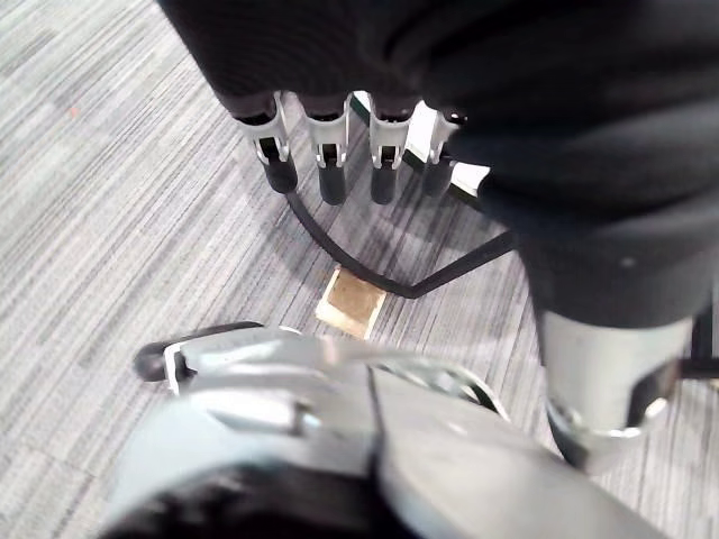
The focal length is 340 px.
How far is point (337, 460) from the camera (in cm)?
12.2
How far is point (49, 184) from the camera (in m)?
0.533
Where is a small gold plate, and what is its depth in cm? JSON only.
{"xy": [351, 303], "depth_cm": 61.7}
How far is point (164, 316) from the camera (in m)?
0.530
